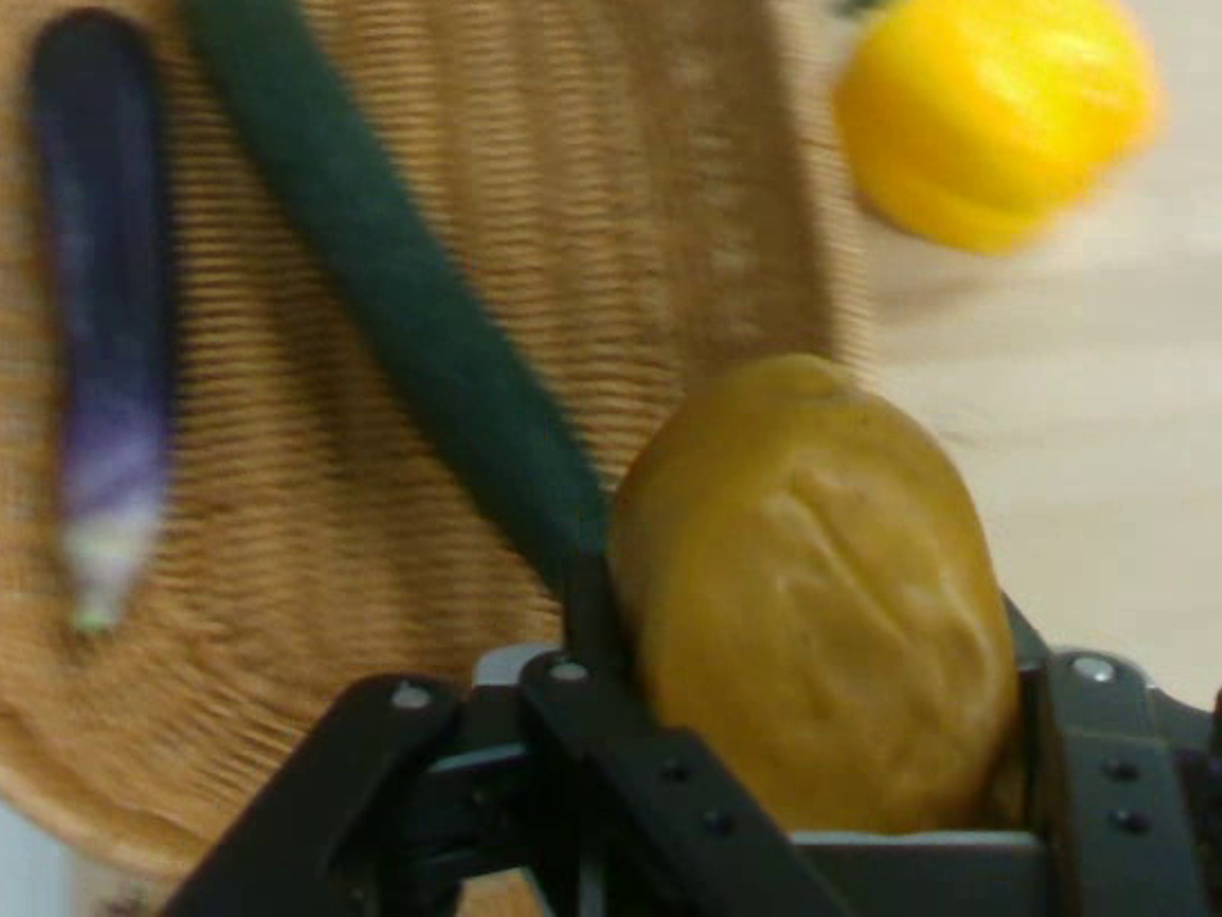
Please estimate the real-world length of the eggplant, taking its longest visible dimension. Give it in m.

0.186 m.

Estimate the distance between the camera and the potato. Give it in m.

0.139 m.

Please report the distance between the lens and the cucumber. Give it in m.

0.378 m.

